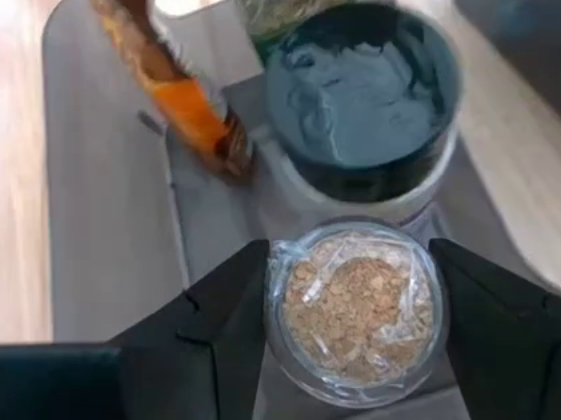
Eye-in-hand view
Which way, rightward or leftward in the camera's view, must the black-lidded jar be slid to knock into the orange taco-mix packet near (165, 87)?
leftward

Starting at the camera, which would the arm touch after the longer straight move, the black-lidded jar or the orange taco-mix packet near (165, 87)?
the orange taco-mix packet

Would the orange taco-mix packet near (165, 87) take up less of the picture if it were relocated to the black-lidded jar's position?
no

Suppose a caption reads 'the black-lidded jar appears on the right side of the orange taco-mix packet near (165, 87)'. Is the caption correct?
yes

